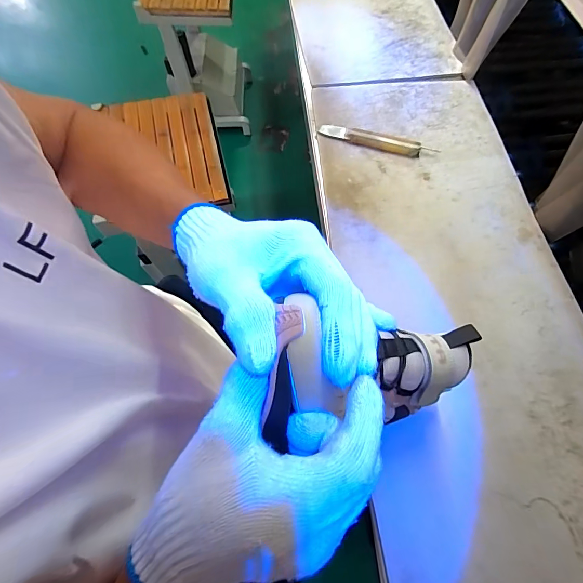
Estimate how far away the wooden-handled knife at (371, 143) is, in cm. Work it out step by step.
Edges: (320, 127), (439, 153)
Actual size across the line of sight ≈ 19.2 cm
Apparent size = √((439 − 320)² + (153 − 127)²) = 122 px
Focal length ≈ 360 px
Depth = focal length × actual size / apparent size = 360 × 19.2 / 122 = 56.7 cm
